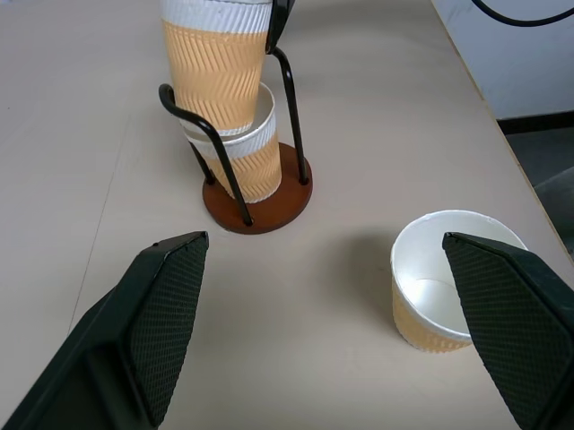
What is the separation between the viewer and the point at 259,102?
10.57 inches

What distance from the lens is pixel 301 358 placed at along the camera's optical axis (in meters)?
0.262

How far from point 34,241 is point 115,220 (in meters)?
0.088

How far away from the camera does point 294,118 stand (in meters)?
0.284

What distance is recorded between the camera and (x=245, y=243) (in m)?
0.318

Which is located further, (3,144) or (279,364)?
(3,144)

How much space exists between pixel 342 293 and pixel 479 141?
0.201 metres

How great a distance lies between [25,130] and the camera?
44.8 centimetres

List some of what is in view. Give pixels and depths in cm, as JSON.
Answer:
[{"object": "paper cup", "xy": [215, 64], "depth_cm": 20.9}]

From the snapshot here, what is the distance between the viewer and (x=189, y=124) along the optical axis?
24.3cm

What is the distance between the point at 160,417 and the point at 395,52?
17.66 inches

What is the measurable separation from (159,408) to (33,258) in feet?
1.167

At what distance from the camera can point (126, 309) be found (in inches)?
2.47

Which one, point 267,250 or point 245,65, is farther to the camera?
point 267,250

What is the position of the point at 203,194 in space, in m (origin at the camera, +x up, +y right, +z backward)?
(0.021, -0.081, -0.338)

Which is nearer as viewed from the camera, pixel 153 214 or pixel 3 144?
pixel 153 214

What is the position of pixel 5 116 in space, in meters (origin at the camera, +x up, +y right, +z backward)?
(0.135, -0.382, -0.471)

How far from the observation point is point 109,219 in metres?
0.354
